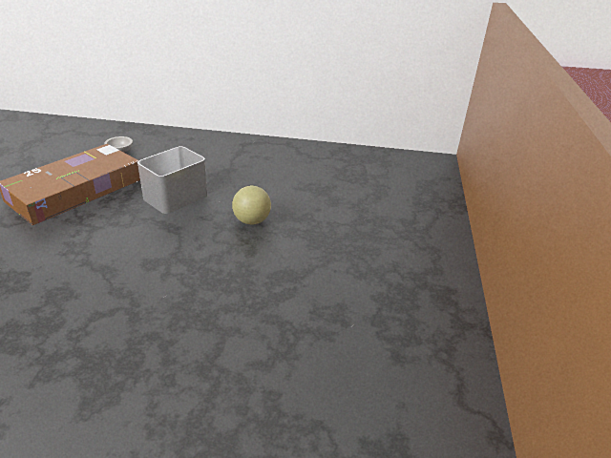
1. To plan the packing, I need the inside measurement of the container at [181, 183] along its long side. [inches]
approx. 3.3 inches
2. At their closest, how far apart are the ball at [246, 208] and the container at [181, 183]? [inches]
approx. 3.0 inches
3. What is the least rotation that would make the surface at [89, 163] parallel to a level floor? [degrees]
approx. 0 degrees
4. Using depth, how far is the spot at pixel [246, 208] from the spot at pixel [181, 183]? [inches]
approx. 4.7 inches
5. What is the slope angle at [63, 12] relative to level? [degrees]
approx. 90 degrees
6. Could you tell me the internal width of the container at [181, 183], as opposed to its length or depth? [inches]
approx. 2.5 inches
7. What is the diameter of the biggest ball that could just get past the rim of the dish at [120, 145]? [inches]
approx. 1.6 inches
